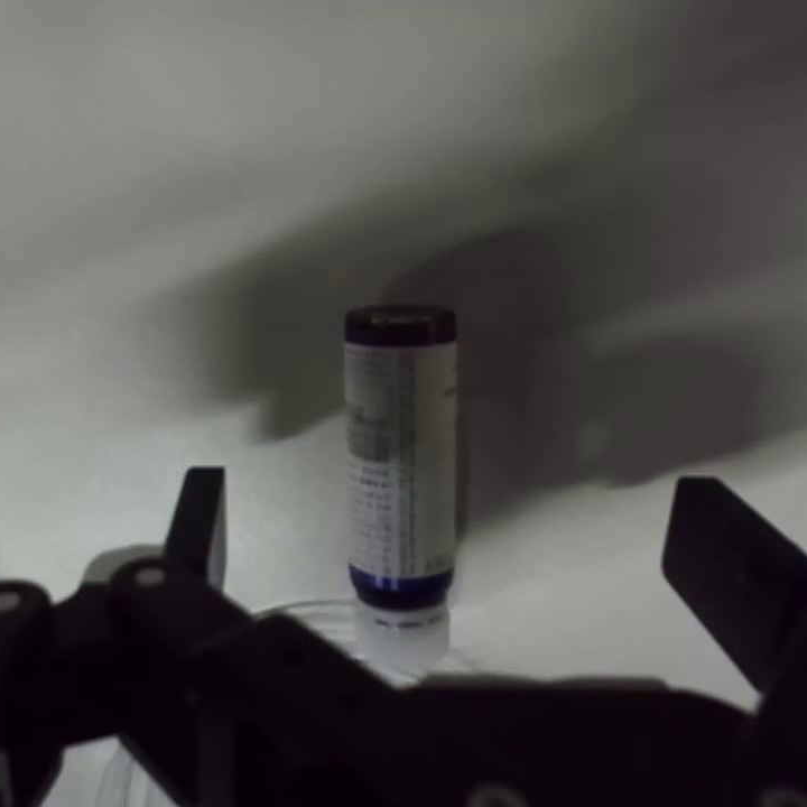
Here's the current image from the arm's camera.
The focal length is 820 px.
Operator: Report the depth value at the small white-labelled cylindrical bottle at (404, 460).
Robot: Roughly 17.8cm.
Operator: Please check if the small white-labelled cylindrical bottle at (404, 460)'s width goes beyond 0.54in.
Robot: yes
